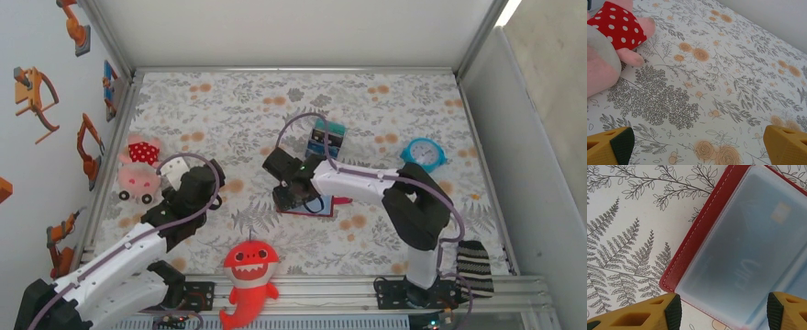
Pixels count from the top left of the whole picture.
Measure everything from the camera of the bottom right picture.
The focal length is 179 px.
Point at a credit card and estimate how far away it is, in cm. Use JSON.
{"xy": [759, 236], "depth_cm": 11.1}
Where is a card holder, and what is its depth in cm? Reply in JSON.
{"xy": [714, 214], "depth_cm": 11.3}
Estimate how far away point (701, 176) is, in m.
0.114
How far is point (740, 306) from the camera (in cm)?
12.1
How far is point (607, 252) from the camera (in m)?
0.127
